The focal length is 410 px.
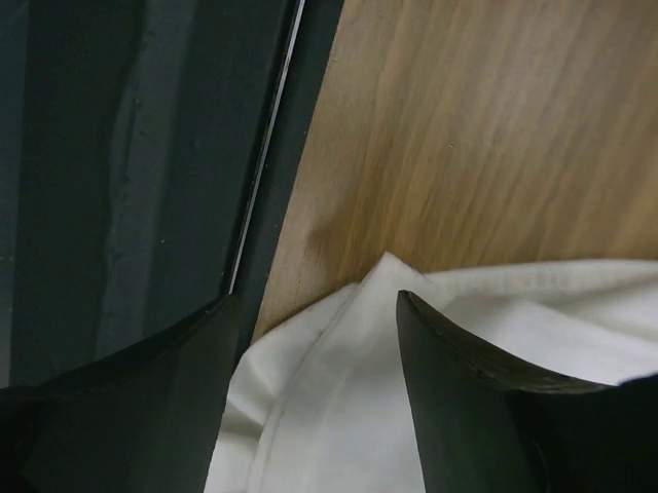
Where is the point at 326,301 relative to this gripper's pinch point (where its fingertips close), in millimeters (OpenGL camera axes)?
(3, -5, -43)

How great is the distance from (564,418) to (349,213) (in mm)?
148

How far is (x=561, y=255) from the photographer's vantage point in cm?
17.2

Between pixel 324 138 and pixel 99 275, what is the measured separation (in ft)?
0.490

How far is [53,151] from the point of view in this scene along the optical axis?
0.212 metres

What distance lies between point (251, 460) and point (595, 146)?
8.19 inches

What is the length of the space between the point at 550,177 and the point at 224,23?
155 millimetres

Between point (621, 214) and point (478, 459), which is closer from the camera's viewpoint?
point (478, 459)

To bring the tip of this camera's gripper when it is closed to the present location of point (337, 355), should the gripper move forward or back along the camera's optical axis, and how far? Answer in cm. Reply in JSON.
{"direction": "forward", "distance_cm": 3.8}

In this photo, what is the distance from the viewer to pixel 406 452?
178mm

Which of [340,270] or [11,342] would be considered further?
[11,342]

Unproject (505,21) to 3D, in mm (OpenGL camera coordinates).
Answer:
(68, 89, -156)

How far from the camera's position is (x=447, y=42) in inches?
6.37

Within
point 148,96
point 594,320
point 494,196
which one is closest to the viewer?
point 594,320

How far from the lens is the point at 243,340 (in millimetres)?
215

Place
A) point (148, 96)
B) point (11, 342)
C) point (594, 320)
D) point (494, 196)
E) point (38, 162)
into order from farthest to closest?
point (11, 342), point (38, 162), point (148, 96), point (494, 196), point (594, 320)

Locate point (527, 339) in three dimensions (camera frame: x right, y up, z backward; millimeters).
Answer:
(74, -34, -151)

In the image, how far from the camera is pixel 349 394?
18.0 centimetres

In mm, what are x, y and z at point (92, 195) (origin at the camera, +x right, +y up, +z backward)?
(-127, 29, -214)

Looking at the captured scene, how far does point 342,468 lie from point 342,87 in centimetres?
17.0

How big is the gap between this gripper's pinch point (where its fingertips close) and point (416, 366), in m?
0.045

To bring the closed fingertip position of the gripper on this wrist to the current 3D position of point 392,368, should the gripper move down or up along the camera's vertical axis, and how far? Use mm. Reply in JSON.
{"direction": "down", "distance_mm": 32}

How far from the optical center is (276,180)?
0.628 ft

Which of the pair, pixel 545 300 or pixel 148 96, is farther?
pixel 148 96

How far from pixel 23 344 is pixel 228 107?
0.667 feet

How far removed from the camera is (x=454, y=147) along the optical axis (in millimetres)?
171

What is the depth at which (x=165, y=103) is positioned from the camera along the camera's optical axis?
193 millimetres
